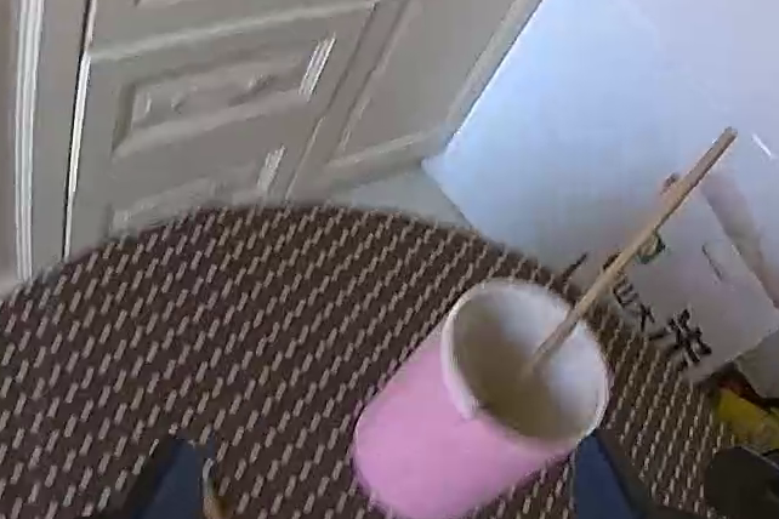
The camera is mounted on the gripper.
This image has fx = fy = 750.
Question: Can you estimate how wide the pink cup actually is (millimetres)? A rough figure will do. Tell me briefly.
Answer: Approximately 73mm.

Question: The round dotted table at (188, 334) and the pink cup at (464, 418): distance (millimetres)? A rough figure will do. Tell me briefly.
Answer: Somewhere around 160mm.

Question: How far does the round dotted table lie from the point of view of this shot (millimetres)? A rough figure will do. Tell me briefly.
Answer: Looks like 373mm.

